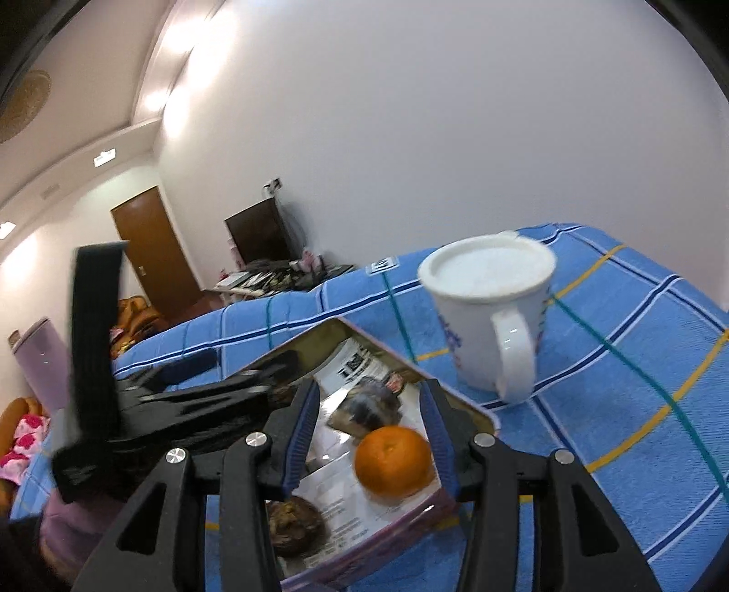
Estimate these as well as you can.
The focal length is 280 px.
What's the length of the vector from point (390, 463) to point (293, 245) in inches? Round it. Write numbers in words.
sixty-nine inches
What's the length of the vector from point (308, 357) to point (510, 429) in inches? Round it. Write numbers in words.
eight inches
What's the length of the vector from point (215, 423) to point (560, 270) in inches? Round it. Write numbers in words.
twelve inches
